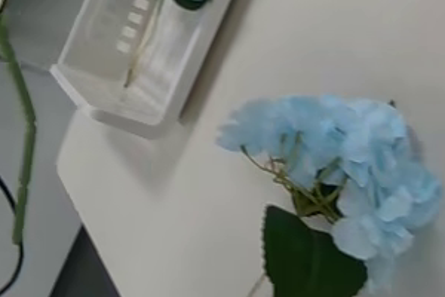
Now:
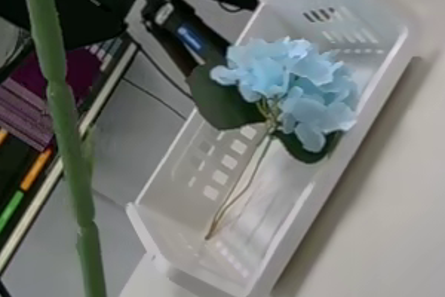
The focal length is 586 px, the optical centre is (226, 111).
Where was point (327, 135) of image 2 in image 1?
out of view
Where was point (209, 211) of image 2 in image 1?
[124, 63]
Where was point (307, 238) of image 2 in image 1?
[203, 71]
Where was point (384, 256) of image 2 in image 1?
[258, 75]
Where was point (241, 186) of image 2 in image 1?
[146, 37]
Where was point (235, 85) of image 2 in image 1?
out of view
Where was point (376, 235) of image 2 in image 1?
[251, 60]
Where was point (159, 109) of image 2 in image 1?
out of view
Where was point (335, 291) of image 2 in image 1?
[225, 108]
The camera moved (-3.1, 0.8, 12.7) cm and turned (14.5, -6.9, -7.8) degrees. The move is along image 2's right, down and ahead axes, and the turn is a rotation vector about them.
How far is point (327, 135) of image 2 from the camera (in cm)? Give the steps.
In image 1: out of view, so can't triangulate
Depth by eye ≈ 60.1 cm
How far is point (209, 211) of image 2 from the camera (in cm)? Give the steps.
In image 1: (124, 63)
Lens distortion: small
Without the rotation = (124, 63) rotated by (-14.5, 6.9, 7.8) degrees = (192, 203)
Shift in x = 192 - 209 = -17 px
Pixels from centre = 192 - 226 = -34 px
Depth = (focal length · move right - pixels from centre · move ahead) / shift = (586 · (-3.1) - (-34) · 12.7) / (-17) = (-1816.6 - (-431.8)) / (-17) = -1384.8 / (-17) = 81.5 cm
